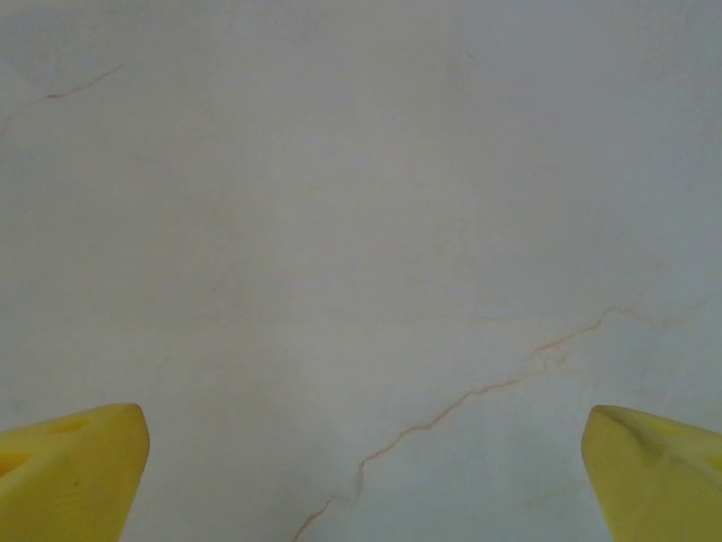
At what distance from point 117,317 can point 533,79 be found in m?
0.208

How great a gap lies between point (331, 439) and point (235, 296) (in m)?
0.069

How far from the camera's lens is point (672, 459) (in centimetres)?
6.9

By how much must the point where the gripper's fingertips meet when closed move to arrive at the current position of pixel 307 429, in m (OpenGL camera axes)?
(-0.020, -0.023, -0.065)

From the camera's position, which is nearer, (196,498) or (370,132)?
(196,498)

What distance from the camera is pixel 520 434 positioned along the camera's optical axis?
146 millimetres

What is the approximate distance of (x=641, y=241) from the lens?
161mm

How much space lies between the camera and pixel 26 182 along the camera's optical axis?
22.5 centimetres

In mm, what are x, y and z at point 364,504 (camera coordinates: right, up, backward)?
(2, -78, -147)

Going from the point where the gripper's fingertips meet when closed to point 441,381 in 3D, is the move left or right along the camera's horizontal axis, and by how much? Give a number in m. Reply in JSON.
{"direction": "right", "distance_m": 0.028}

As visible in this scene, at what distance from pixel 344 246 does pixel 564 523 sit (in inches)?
4.76

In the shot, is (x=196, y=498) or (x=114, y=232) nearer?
(x=196, y=498)

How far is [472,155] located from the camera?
0.186m

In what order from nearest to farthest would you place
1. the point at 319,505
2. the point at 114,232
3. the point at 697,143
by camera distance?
the point at 319,505 < the point at 697,143 < the point at 114,232

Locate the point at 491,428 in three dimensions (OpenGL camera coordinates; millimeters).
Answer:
(45, -53, -149)

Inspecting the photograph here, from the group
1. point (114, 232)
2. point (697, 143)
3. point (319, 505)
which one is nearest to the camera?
point (319, 505)

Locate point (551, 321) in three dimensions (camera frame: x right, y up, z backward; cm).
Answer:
(6.8, -1.8, -15.7)

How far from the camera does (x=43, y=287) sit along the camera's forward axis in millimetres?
201

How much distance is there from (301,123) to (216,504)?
162mm

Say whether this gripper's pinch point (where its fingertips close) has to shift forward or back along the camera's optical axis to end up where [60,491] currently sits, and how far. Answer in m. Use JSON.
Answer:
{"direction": "back", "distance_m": 0.024}

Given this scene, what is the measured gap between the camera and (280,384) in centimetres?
16.6

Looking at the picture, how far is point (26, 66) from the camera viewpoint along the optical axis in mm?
258

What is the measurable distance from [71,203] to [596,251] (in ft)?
0.773

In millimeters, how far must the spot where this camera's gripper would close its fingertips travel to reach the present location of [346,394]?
68

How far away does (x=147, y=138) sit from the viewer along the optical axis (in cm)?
22.1

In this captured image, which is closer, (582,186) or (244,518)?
(244,518)

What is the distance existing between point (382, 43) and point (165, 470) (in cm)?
20.9
